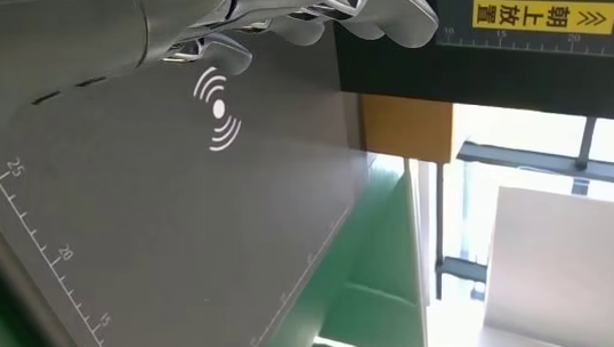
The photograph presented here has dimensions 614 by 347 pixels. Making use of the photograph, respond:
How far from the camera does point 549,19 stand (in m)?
0.330

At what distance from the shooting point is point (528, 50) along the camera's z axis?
345 mm

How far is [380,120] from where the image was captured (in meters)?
0.516

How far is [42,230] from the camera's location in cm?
20.0

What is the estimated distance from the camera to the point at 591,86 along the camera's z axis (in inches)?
13.27

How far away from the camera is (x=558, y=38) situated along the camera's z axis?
33.2 centimetres

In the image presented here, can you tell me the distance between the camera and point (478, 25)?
0.355 meters
